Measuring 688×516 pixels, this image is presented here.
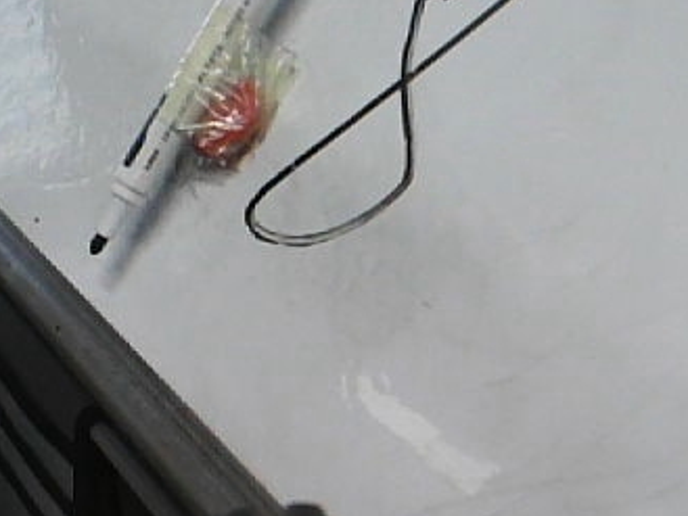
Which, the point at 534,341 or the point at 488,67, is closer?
the point at 534,341

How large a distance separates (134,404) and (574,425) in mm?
144

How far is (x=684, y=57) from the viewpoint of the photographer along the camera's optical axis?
26.5 cm

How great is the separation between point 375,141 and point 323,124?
2.4 centimetres

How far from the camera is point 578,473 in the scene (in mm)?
239

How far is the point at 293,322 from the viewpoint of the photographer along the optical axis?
0.303m

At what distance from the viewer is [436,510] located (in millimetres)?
255

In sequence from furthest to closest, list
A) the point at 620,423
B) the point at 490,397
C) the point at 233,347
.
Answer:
the point at 233,347 > the point at 490,397 > the point at 620,423

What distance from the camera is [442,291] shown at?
279 mm

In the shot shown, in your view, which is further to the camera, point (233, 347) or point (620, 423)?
point (233, 347)

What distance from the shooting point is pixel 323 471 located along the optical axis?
27.8 cm

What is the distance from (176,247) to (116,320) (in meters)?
0.034

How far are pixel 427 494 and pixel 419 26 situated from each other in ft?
0.474

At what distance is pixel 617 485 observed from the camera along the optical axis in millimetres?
233

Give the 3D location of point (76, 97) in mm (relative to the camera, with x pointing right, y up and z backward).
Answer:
(-109, 66, -416)

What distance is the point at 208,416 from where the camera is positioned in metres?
0.308

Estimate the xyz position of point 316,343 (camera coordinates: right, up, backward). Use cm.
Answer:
(-0.8, -2.5, -29.6)

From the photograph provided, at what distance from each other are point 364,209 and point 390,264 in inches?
0.86

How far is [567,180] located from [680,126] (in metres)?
0.029

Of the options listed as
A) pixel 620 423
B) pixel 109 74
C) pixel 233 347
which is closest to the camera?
pixel 620 423

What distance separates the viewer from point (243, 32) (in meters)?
0.345

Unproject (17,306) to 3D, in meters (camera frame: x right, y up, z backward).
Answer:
(-0.124, -0.018, -0.382)

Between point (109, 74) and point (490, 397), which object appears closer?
point (490, 397)
